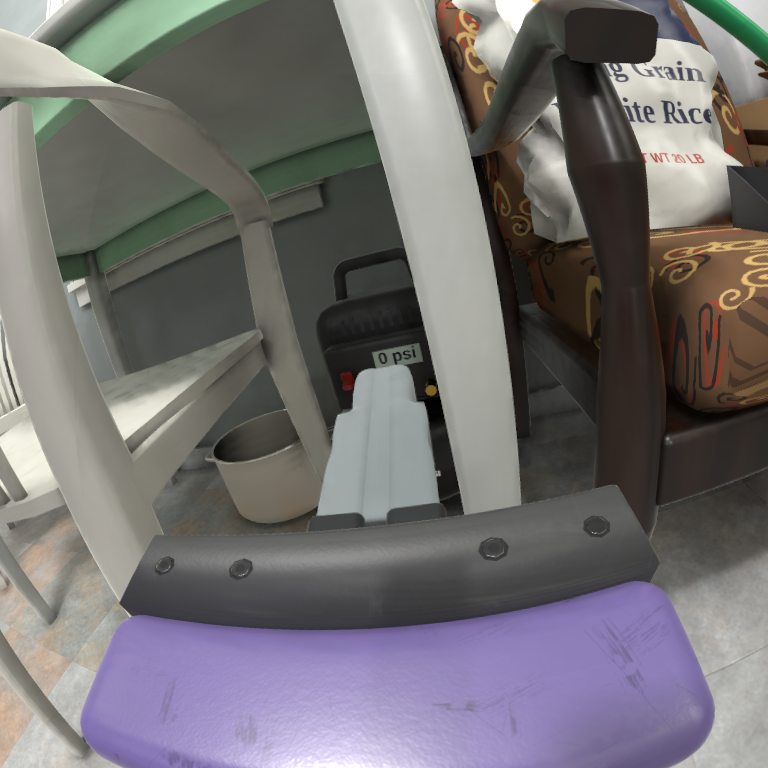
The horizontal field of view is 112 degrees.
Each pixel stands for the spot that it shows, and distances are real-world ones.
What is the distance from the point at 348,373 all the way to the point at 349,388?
0.074 ft

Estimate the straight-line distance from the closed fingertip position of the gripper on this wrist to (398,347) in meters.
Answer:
0.42

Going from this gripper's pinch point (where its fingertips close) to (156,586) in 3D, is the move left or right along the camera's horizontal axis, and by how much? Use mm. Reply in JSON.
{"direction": "left", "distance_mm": 44}

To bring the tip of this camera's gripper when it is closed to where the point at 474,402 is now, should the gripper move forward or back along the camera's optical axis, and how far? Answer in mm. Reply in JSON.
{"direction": "forward", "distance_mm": 69}

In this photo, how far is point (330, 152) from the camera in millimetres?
717

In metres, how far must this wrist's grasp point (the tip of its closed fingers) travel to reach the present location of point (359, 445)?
0.05

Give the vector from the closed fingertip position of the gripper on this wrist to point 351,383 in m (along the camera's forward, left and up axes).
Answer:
(0.425, 0.050, 0.006)

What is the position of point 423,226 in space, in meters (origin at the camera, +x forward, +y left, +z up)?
(0.191, -0.020, 0.081)

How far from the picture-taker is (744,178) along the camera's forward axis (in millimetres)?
294

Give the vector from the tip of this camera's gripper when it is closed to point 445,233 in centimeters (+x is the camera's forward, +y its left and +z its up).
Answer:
(3.7, -3.0, 8.3)

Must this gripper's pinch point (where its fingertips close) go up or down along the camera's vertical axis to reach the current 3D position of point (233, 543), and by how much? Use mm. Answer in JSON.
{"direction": "down", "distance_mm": 25}

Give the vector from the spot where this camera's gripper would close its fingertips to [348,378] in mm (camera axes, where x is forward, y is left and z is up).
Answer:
(432, 55, 14)

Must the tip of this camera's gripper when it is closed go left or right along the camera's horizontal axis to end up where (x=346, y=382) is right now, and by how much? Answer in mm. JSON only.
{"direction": "left", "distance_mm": 57}

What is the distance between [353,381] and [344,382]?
14 mm

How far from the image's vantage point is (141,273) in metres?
0.94

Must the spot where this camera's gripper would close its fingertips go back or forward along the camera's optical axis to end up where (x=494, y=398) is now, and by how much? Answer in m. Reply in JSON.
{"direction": "forward", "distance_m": 0.067}

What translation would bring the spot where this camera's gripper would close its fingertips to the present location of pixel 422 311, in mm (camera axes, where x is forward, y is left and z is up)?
(58, -19, 45)

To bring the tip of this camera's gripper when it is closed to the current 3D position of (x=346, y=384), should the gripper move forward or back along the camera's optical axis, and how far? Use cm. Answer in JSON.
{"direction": "forward", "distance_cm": 42.4}

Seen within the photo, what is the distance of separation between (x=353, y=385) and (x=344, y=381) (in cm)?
1.6

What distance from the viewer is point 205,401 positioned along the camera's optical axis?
334 millimetres
